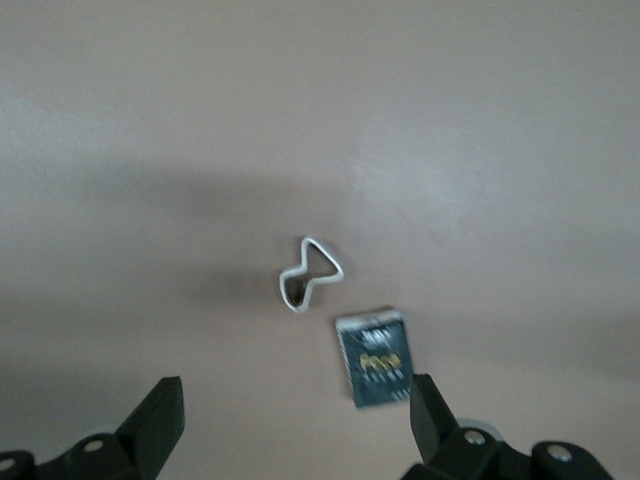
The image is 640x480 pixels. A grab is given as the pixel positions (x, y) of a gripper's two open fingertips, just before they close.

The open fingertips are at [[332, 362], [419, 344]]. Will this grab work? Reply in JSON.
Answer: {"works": true}

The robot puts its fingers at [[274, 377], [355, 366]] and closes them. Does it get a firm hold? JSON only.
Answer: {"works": false, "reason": "finger_hits_object"}

